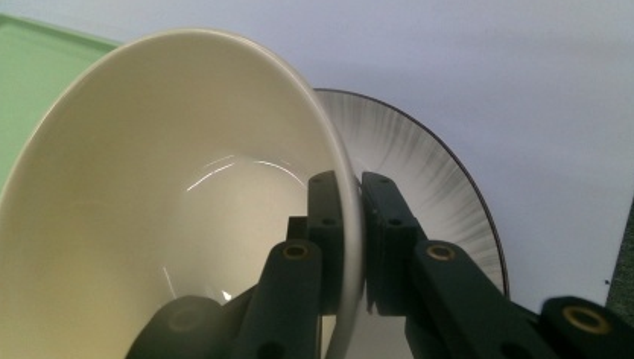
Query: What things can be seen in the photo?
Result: A bowl, a plate, gripper fingers, a green item and a pale surface.
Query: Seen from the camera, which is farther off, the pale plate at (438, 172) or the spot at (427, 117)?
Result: The spot at (427, 117)
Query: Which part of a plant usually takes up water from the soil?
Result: The roots usually take up water from the soil.
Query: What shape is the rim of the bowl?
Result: The rim of the bowl is round.
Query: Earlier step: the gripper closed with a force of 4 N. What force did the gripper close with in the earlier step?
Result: The gripper closed with a force of 4 N.
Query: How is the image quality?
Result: Somewhat soft and grainy, with dim lighting.
